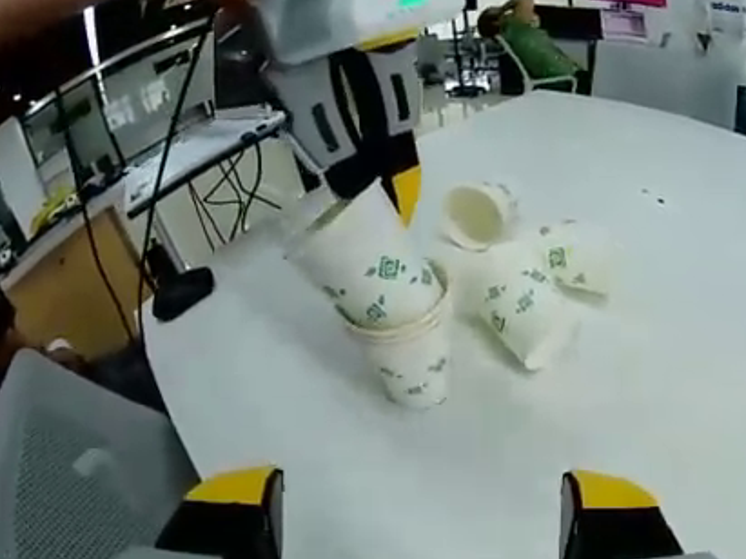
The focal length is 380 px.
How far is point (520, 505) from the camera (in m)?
0.206
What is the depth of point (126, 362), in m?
0.632
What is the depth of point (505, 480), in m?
0.222
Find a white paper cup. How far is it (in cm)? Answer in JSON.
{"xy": [480, 213], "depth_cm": 40.6}
